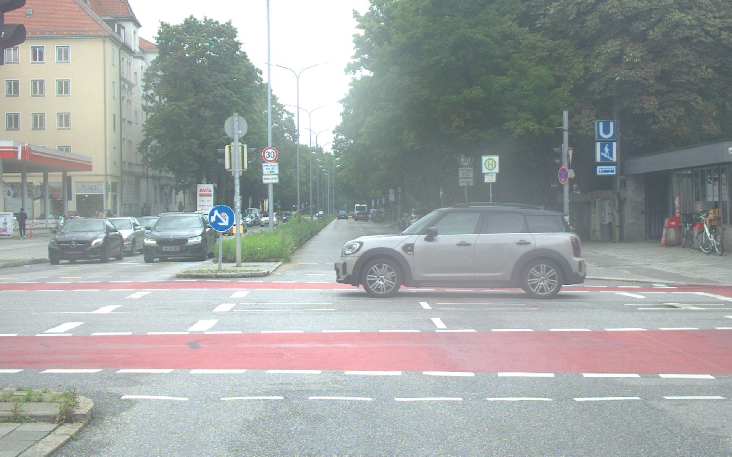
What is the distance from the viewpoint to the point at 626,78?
151 feet

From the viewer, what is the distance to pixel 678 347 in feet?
46.7

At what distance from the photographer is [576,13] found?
161 ft

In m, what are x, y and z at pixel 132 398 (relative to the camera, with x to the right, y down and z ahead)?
(-1.83, 1.38, 10.35)

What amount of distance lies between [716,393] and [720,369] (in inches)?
72.1

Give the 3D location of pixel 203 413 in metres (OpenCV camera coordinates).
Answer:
(-1.19, 1.40, 9.72)

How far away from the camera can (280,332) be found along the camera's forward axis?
1603 cm

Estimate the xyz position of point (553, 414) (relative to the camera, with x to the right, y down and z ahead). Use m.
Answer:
(1.41, 1.41, 9.73)

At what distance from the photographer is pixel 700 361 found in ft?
43.1

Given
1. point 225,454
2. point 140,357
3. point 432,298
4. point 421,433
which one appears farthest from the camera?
point 432,298

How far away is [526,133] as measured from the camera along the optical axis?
50713mm

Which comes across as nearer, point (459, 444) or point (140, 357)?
point (459, 444)

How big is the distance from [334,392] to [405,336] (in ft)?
16.1

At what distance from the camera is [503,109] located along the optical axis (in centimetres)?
5400

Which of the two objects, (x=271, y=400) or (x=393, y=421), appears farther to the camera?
(x=271, y=400)

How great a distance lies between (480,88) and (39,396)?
37702 millimetres

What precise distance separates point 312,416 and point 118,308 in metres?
11.0

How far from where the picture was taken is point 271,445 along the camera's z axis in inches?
331

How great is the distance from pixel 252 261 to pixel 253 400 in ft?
76.8

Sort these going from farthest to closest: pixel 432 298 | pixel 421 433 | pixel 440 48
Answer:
pixel 440 48
pixel 432 298
pixel 421 433

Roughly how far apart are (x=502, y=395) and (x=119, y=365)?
4.06m

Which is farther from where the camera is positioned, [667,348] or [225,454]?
[667,348]

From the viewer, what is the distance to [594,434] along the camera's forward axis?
889 cm
